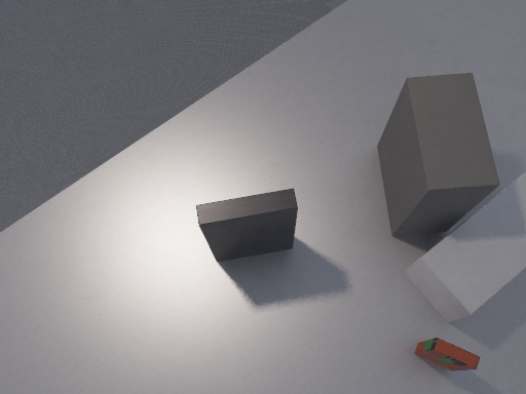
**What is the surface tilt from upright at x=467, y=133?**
90 degrees

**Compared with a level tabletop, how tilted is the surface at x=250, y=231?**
90 degrees

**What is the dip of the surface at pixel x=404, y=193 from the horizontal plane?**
90 degrees

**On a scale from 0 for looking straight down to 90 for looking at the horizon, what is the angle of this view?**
20 degrees

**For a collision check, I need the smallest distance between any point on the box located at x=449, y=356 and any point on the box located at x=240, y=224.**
18 cm

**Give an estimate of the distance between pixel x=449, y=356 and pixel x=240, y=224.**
24 cm

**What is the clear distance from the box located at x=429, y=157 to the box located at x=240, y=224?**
12 cm

